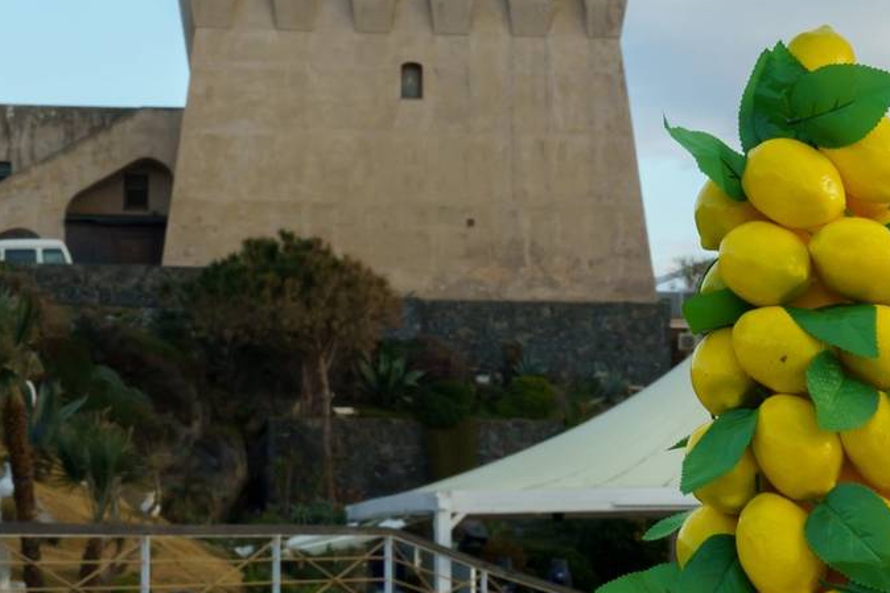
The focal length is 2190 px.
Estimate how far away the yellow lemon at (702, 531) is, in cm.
564.8
